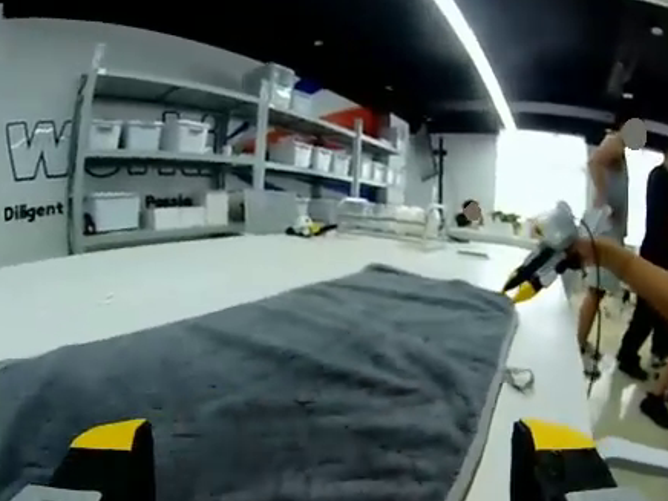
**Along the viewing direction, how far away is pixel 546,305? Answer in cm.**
52.1

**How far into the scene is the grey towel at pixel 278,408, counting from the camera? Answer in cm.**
20.2

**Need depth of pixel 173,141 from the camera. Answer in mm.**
2100

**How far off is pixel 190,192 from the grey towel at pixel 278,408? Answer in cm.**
302.0

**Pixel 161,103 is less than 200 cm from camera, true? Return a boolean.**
false

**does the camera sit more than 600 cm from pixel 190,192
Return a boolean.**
false

